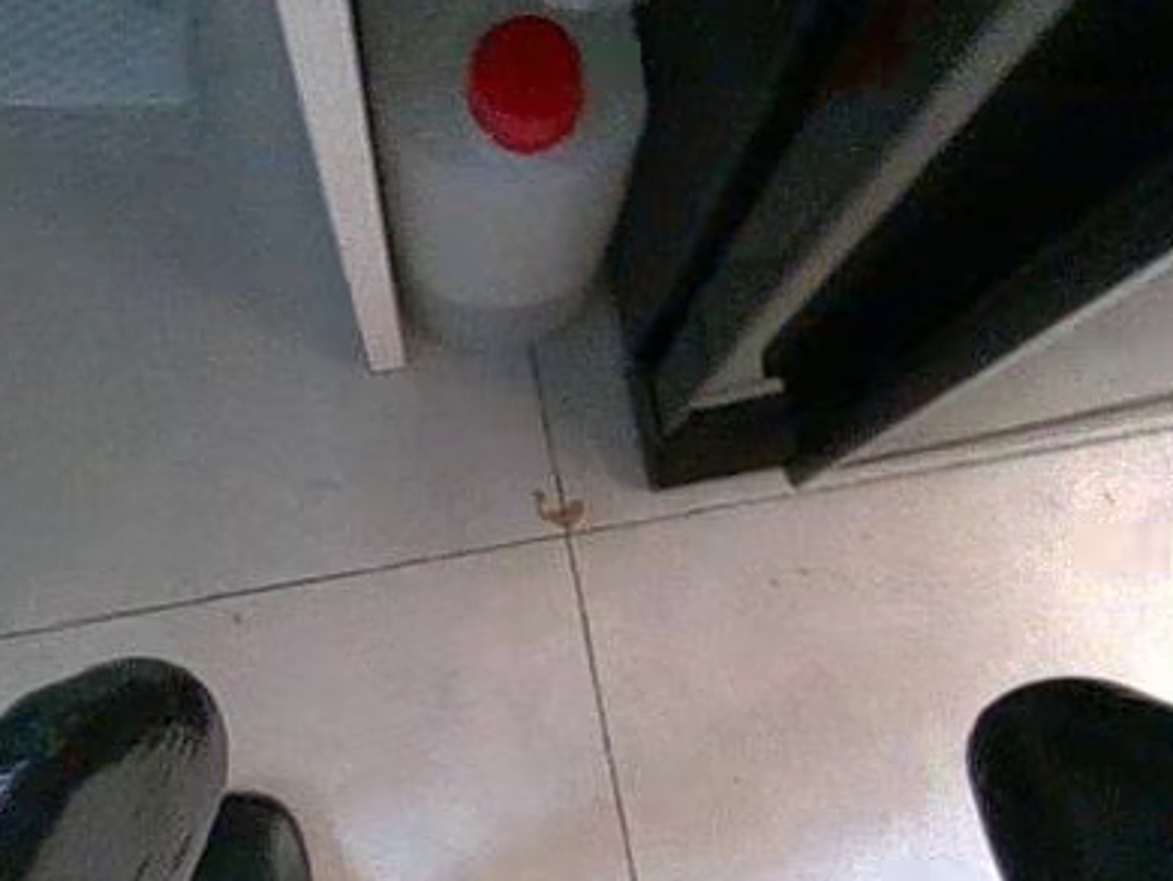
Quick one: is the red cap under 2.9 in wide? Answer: Yes.
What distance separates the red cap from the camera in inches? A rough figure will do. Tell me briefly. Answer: Depth: 18 in.
